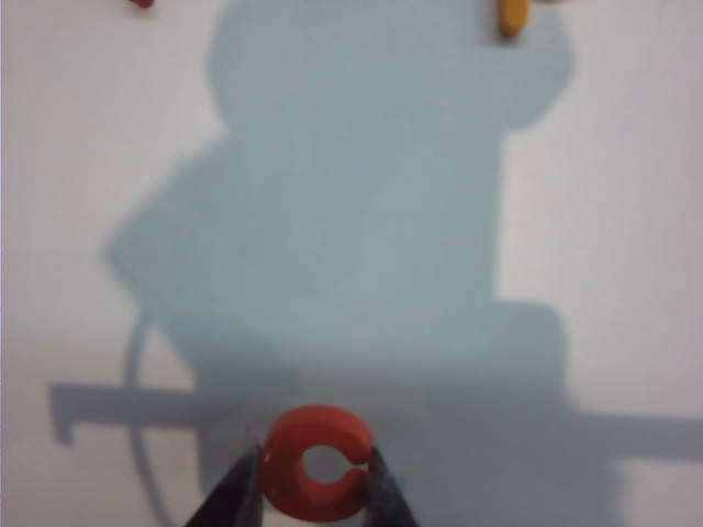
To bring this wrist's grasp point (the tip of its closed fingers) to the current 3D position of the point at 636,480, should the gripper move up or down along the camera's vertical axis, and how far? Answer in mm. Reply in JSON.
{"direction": "down", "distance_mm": 19}

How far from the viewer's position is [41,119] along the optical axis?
12.8 cm

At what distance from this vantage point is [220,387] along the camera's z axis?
0.14 m

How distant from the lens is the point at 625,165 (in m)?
0.12

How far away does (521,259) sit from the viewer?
0.12 m

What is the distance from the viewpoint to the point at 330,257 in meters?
0.13

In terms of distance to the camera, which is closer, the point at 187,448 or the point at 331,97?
the point at 331,97

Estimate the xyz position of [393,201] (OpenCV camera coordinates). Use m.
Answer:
(0.009, -0.015, 0.123)

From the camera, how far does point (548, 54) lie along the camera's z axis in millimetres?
114

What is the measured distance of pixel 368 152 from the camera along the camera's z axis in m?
0.12

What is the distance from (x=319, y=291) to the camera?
0.13m

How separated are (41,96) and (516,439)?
0.492ft

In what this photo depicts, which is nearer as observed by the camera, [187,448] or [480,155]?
[480,155]

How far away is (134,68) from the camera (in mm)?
123

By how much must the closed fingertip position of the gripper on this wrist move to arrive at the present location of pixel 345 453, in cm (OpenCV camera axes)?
(0.7, 0.0, 0.0)

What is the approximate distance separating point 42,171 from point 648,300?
0.16m

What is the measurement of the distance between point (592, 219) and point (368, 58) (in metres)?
0.07

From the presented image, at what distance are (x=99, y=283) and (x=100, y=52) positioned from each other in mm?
59

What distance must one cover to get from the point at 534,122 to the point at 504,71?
13 mm

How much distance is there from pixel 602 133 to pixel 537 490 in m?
0.09

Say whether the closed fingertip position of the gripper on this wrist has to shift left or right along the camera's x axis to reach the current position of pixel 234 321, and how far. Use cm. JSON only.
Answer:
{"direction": "left", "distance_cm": 2.4}

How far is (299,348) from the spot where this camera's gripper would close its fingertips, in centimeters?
3.9

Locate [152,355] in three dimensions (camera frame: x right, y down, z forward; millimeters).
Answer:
(-56, 25, 136)

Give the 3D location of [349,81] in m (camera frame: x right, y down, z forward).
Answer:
(-0.002, -0.043, 0.119)
